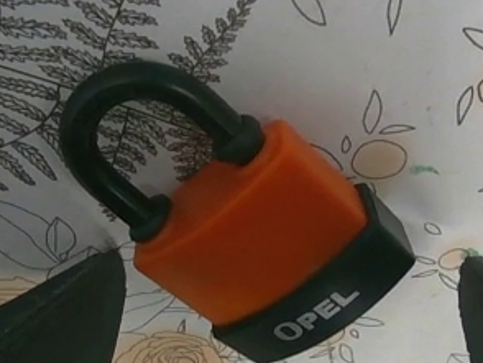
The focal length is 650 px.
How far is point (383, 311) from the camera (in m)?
0.179
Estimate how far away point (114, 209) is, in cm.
12.6
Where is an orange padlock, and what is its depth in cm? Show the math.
Location: (268, 243)
Endpoints: (86, 82), (354, 317)
Apparent size = √((354 − 86)² + (317 − 82)²) = 356 px
Real size ≈ 7.2 cm
Depth = focal length × real size ÷ apparent size = 650 × 7.2 ÷ 356 = 13.1 cm
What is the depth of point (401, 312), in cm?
18.1
